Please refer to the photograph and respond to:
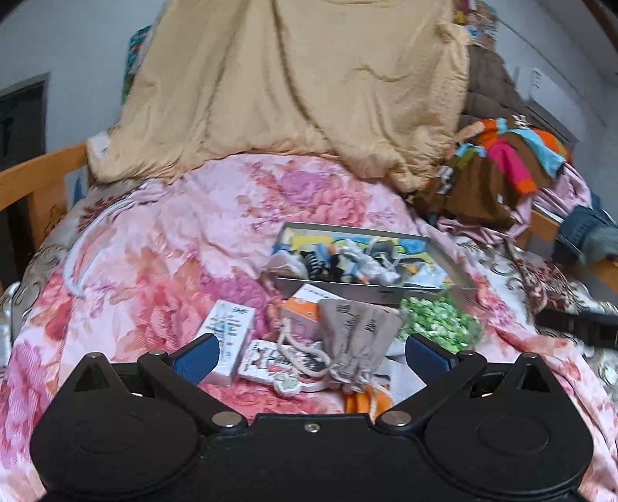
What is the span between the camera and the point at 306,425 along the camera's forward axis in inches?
2.35

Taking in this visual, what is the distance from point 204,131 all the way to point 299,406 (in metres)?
0.770

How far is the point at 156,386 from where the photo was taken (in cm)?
7.4

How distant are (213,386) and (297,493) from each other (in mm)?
246

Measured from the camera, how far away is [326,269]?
0.441 m

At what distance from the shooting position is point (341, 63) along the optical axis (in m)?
0.888

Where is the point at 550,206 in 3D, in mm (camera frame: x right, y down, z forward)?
(636, -165, 570)

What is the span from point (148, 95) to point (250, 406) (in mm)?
1044

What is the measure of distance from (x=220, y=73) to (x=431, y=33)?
32.36 inches

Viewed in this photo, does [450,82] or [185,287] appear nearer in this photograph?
[185,287]

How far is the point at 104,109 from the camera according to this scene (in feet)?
2.868

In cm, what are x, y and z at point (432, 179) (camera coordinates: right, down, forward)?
(34.8, -25.7, 76.9)

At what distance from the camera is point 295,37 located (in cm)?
80.4

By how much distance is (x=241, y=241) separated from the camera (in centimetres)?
55.3

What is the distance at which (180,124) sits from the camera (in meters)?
0.750

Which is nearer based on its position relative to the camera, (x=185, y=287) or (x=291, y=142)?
(x=185, y=287)
